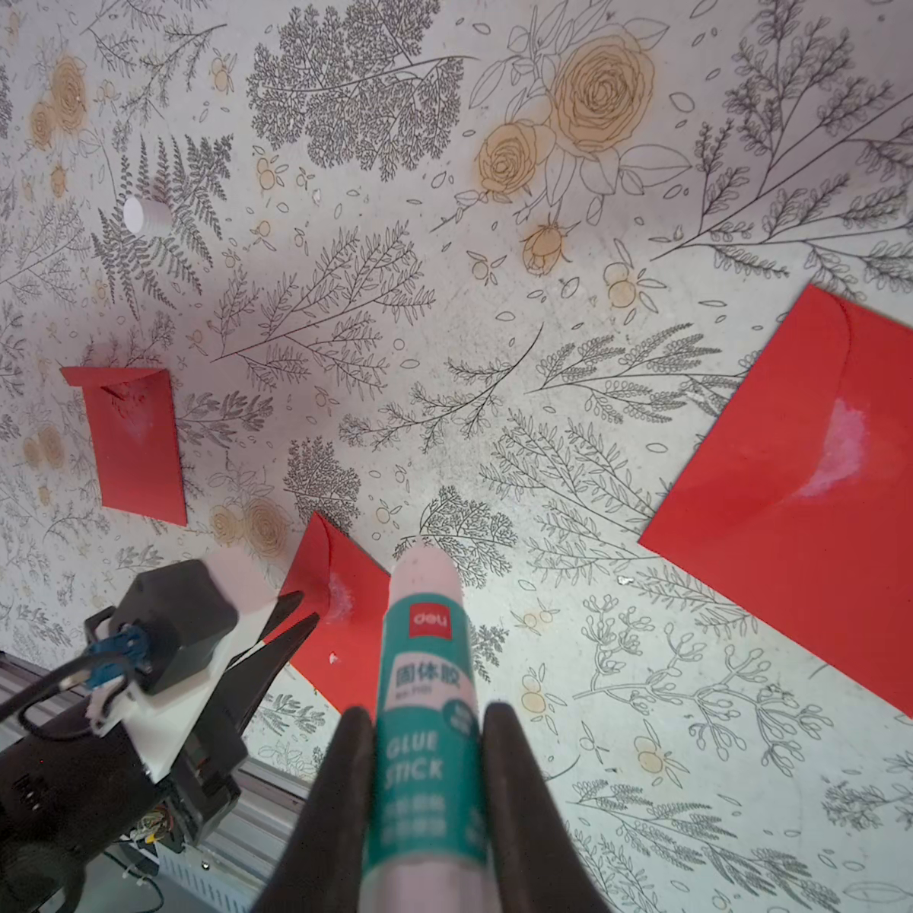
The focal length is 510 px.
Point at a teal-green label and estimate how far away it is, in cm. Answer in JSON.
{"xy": [430, 774], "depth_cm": 7.5}
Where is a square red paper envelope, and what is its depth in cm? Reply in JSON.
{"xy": [897, 489], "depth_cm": 18.1}
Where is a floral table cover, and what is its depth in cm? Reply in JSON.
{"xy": [511, 214], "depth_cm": 22.9}
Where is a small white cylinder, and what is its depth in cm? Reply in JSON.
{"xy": [146, 214], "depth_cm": 32.2}
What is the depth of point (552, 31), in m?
0.21
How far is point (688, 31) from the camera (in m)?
0.19
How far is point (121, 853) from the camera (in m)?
0.55
